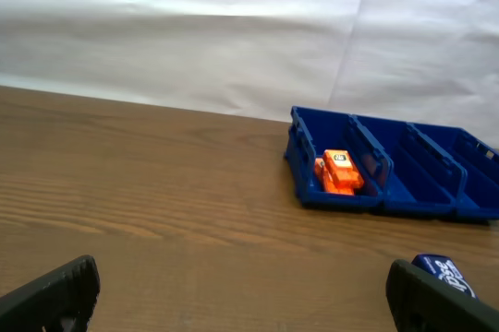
What is the forward (approach-axis) distance from the jaw tips to the blue tray at <434, 174>? (in inches) Use a full sentence. -> The forward offset of the blue tray at <434, 174> from the gripper's fingertips along the tool axis is 12.2 inches.
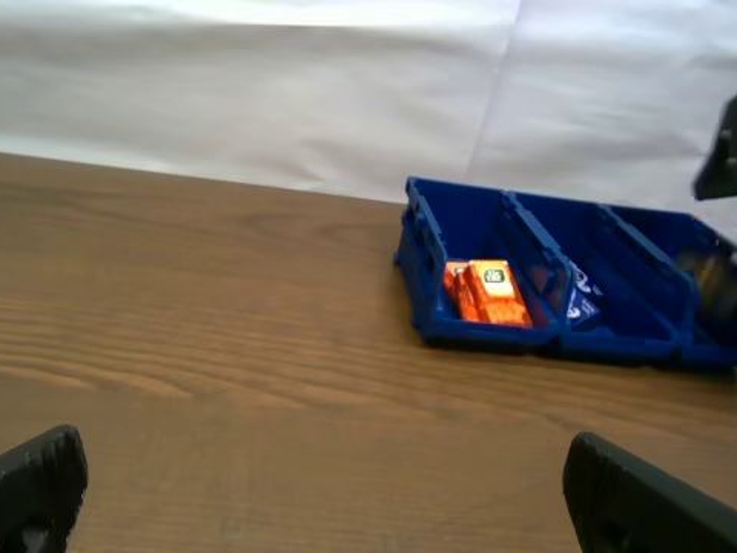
What is the forward (approach-axis) distance from the jaw tips to the blue tray at <467, 221>? (in inches) Use a full sentence. -> The forward offset of the blue tray at <467, 221> from the gripper's fingertips along the tool axis is 15.9 inches.
